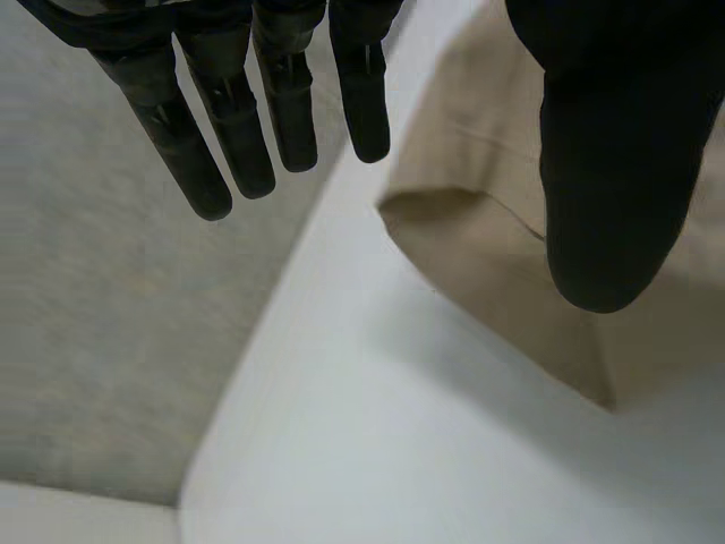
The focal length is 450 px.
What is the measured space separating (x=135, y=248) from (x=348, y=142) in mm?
297

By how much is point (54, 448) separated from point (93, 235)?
0.249 metres

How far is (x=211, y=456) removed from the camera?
0.531 meters

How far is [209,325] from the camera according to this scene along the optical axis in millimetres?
558

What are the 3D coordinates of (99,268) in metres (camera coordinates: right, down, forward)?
(-0.297, -0.009, 0.495)

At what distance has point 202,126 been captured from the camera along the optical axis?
20.46 inches

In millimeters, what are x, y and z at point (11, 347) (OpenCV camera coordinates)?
(-376, 77, 471)

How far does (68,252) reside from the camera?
18.90 inches

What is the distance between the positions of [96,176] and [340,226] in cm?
27.1

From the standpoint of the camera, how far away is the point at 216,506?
0.457m

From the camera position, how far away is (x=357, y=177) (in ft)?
1.721

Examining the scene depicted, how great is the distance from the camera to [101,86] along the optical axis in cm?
47.0

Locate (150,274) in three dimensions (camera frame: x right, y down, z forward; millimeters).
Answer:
(-251, -1, 520)

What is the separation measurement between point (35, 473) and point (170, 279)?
26.3 cm

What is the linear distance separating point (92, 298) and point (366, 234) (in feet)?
1.049

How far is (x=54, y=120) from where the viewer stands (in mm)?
457

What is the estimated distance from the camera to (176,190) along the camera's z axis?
0.518m

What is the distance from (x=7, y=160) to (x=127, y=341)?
22.4cm
